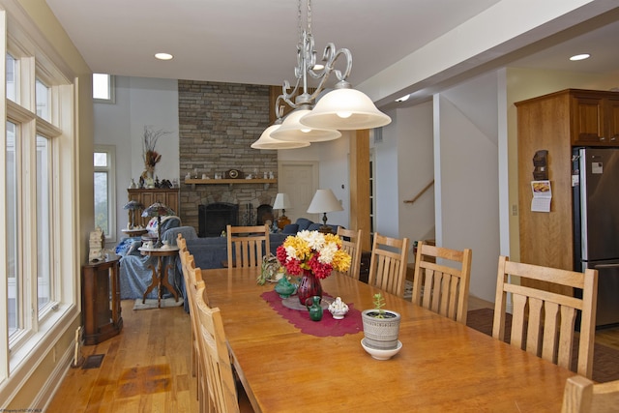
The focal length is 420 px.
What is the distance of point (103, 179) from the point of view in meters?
8.59

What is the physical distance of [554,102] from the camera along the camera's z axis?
3885 mm

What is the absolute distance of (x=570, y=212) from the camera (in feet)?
12.4

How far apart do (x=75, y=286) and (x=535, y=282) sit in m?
4.16

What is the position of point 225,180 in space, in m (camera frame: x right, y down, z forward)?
(-1.86, -0.58, 9.26)

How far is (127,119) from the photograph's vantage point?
8789mm

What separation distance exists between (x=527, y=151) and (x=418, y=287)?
2.63 m

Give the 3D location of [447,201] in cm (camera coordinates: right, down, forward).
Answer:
(165, -6, 498)

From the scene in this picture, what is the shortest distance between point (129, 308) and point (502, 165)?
4.42 metres

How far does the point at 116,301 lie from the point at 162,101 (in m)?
6.28

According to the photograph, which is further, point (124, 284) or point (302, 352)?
point (124, 284)

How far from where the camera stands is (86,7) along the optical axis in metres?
2.64

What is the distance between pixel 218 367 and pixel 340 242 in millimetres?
1157

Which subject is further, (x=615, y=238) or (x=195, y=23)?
(x=615, y=238)

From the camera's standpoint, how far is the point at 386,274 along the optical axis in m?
2.68

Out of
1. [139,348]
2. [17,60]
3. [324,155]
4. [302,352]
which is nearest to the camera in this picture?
[302,352]

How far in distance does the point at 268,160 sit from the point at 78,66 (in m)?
6.39

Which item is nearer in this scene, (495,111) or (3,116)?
(3,116)

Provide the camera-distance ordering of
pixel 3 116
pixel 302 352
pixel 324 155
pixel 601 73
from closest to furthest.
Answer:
1. pixel 302 352
2. pixel 3 116
3. pixel 601 73
4. pixel 324 155

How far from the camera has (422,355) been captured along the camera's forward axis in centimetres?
145

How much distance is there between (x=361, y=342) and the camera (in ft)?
5.00

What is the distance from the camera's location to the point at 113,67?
3867 mm

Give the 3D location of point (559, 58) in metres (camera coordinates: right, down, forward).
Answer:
(2.42, -1.43, 4.03)
